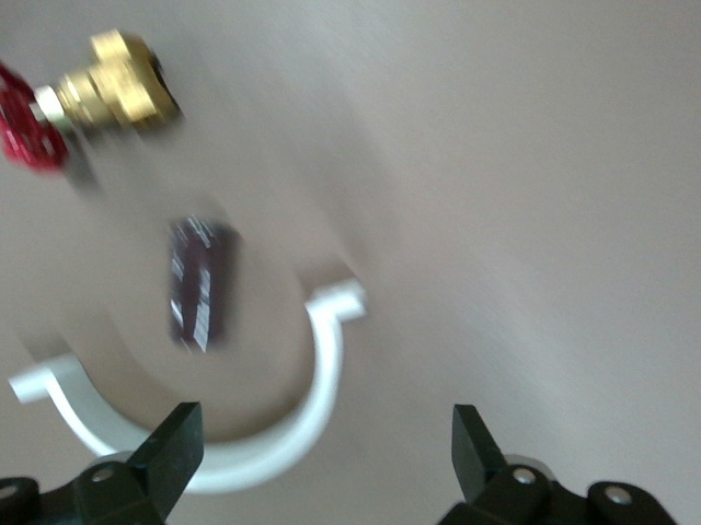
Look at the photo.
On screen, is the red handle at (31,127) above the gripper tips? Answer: Yes.
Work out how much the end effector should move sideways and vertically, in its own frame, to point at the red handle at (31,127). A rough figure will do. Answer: Left by 14 centimeters, up by 12 centimeters.
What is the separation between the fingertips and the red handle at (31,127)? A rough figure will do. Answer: 19 centimeters.
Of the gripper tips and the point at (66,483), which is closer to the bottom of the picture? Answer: The point at (66,483).
